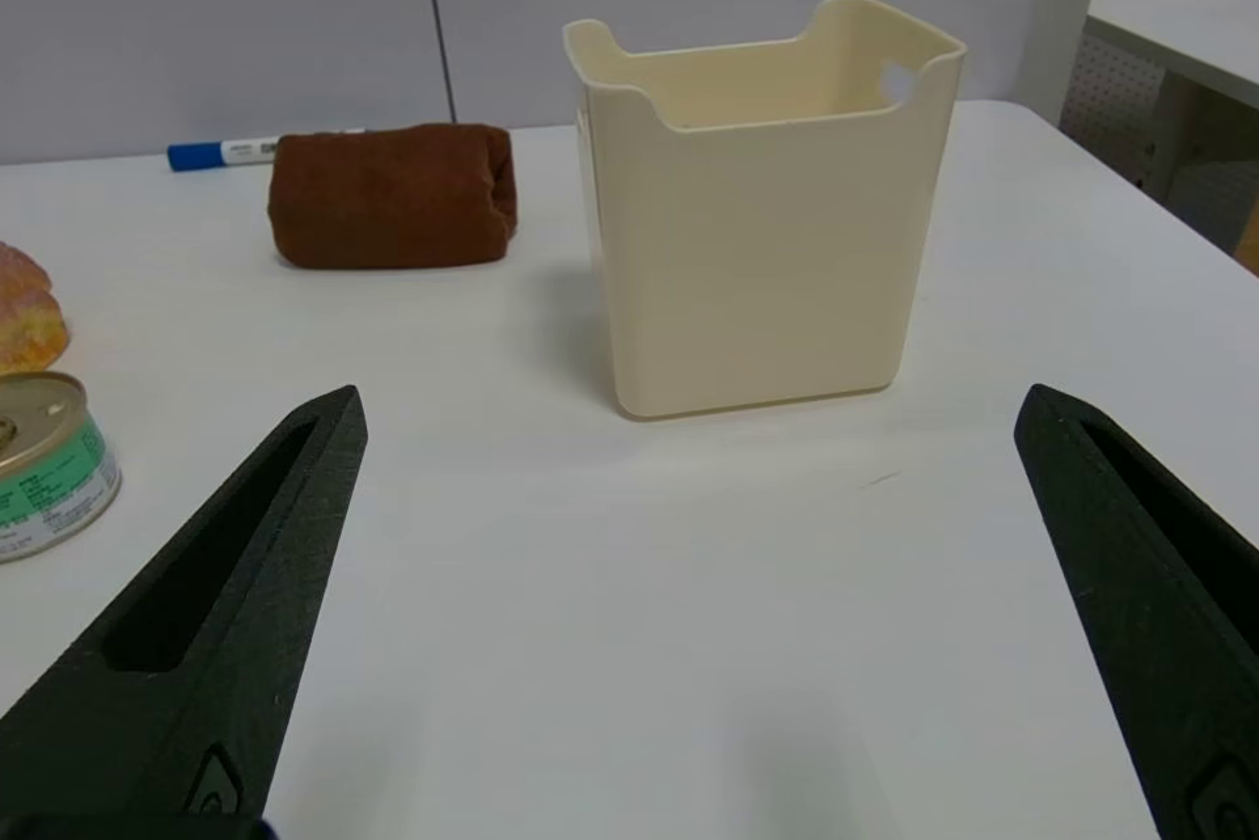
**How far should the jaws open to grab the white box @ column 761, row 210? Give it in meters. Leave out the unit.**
0.113

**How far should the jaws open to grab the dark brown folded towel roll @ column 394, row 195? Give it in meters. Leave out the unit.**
0.070

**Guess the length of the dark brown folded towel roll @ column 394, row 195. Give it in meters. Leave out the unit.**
0.126

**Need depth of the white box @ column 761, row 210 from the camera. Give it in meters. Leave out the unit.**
0.270

